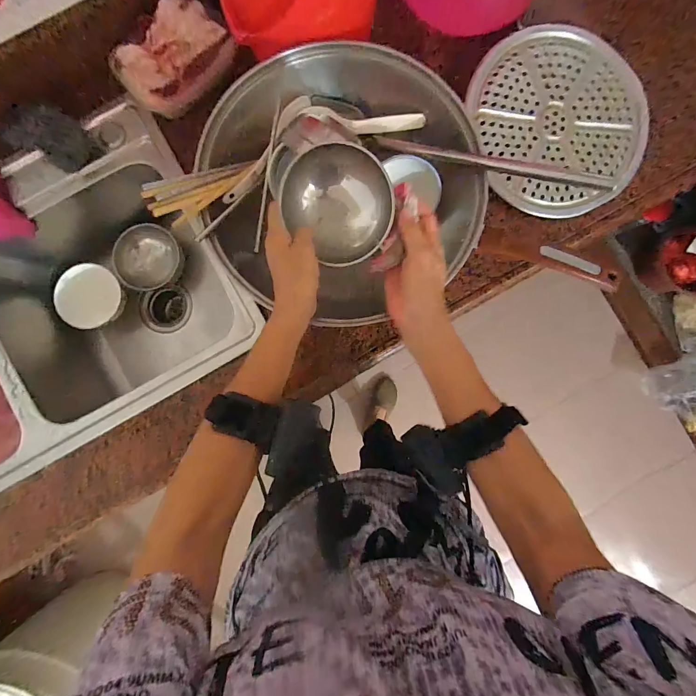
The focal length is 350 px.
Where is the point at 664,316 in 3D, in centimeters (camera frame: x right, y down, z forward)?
(97.4, -10.3, 105.6)

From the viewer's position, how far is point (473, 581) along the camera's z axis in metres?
0.357

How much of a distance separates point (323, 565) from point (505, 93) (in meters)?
0.632

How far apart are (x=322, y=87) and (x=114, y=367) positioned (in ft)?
2.024

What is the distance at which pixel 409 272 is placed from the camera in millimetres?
348

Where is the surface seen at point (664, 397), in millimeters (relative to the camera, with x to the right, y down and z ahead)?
(1000, 150, 1095)

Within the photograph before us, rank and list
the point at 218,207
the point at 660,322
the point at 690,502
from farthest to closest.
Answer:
the point at 690,502 → the point at 660,322 → the point at 218,207

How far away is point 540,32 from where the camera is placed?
1.532ft

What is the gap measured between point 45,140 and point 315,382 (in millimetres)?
514

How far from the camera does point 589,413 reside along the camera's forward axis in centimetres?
140.8

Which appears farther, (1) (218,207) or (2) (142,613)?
(1) (218,207)

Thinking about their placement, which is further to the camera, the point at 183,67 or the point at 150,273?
the point at 150,273

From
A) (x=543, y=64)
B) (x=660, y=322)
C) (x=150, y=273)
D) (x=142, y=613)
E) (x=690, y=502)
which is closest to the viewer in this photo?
(x=142, y=613)

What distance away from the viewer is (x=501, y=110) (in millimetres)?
480

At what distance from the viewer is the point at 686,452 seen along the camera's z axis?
1132 mm

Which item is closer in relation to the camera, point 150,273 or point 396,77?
point 396,77

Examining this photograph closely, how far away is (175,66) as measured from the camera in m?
0.450

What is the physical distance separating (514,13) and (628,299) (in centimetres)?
98.4

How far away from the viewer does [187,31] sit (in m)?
0.435

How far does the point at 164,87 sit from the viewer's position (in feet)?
1.491

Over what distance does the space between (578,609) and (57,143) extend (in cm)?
77.7

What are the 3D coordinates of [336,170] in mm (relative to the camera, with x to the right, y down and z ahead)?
(-12, -183, 347)

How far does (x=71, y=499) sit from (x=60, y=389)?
0.211 meters
